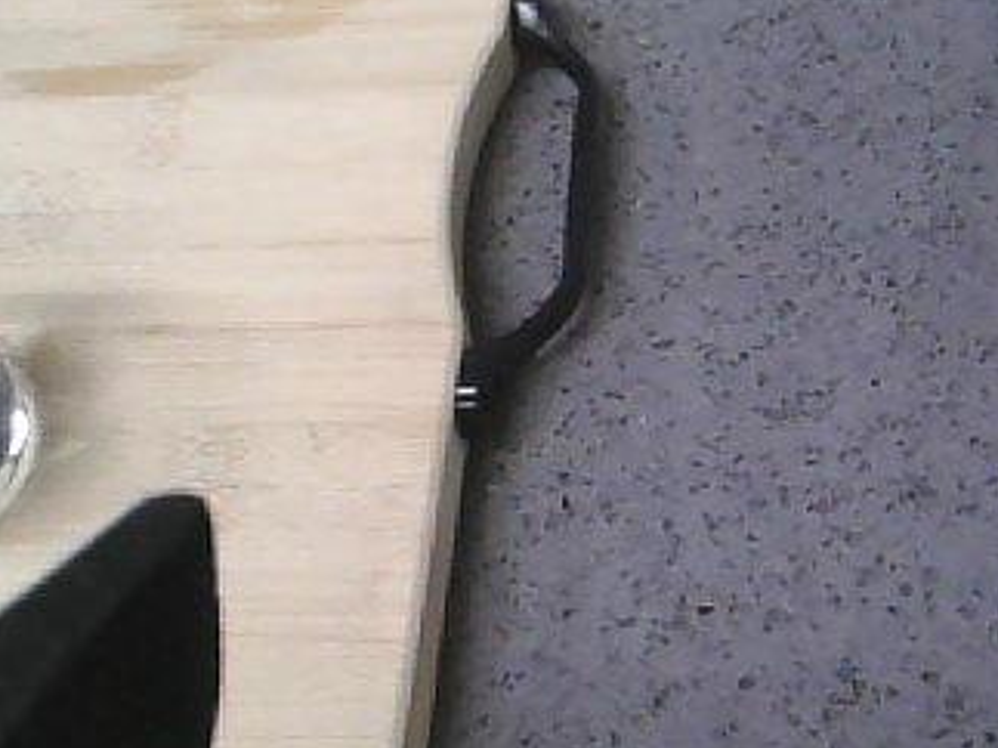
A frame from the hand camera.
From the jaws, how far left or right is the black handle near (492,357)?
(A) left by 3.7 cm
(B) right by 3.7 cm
A
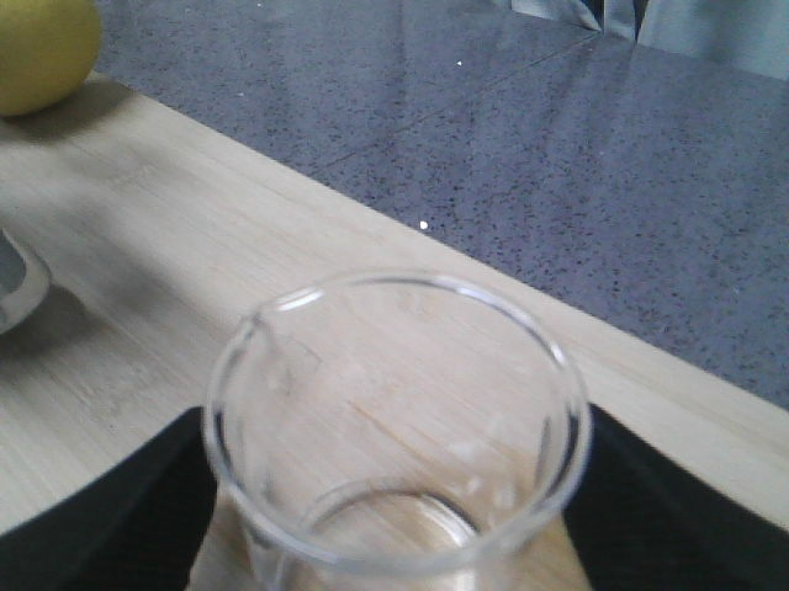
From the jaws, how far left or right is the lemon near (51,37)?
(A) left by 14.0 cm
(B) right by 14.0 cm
A
